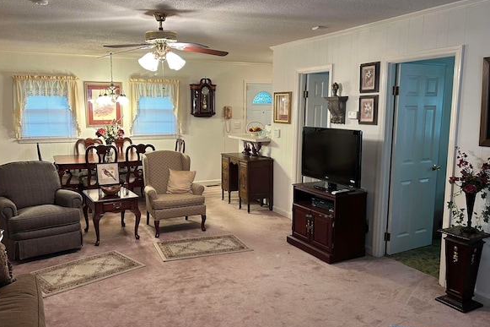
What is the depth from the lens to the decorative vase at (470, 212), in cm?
322.1
